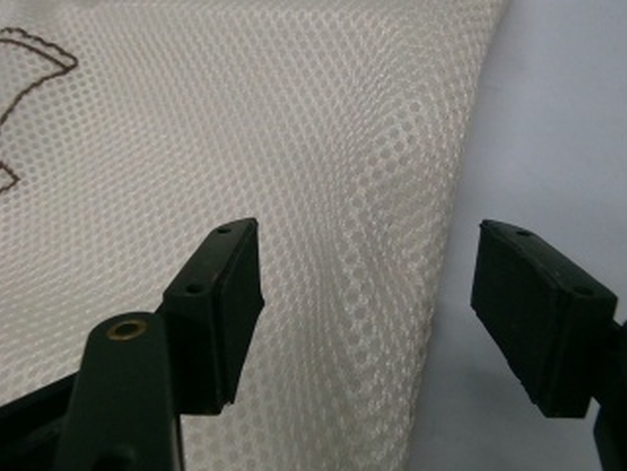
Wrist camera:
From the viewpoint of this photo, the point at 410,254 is 125 millimetres away.
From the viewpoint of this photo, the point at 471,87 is 143 millimetres away.
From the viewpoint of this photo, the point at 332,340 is 122 millimetres away.
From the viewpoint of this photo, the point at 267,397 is 125 millimetres away.
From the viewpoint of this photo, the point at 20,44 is 189 millimetres away.
